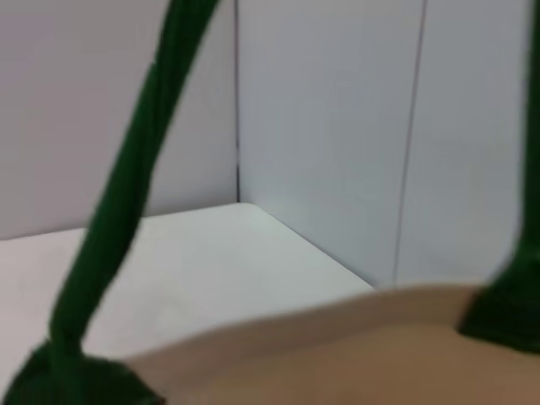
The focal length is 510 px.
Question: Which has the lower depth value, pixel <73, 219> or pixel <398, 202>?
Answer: Pixel <398, 202>

